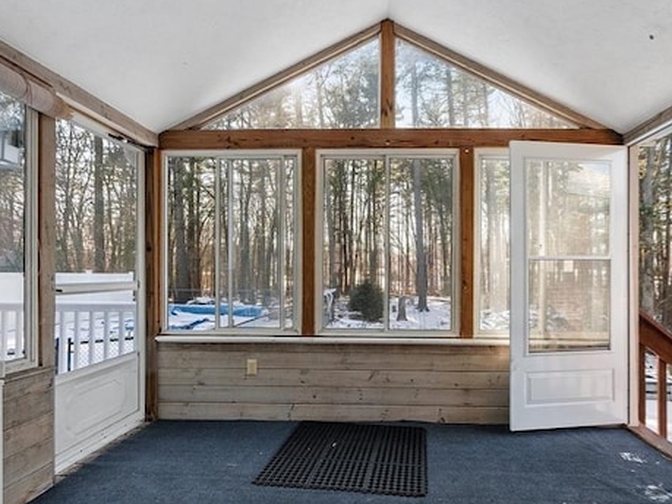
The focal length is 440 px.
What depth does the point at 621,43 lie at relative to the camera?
229 cm

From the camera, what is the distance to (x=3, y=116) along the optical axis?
2.37m

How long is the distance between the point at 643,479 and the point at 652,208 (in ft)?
7.77

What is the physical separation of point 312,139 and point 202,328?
1686mm

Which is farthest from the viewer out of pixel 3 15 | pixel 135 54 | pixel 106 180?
pixel 106 180

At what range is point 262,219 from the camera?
3.52m

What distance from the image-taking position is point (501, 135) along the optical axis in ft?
10.7

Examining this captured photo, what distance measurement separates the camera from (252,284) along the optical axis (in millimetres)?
3514

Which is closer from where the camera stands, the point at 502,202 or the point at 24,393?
the point at 24,393

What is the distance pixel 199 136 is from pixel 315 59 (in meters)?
1.06

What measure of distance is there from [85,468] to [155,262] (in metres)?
1.44

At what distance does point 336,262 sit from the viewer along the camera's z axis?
3.45m

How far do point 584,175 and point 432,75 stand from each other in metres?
1.36

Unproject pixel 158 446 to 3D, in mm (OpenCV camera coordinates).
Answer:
(-1142, 1273, 2988)

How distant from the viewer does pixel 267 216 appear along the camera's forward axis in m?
3.52

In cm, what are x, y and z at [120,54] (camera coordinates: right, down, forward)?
(-114, -106, 258)

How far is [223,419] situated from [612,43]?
3540mm

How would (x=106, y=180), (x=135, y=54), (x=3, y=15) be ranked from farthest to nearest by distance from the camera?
(x=106, y=180) → (x=135, y=54) → (x=3, y=15)

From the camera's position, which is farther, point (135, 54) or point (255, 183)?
point (255, 183)

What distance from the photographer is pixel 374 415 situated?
129 inches

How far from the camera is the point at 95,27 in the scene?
2336 millimetres

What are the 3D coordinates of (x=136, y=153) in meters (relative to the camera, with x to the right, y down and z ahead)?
(-1.45, -0.72, 3.50)
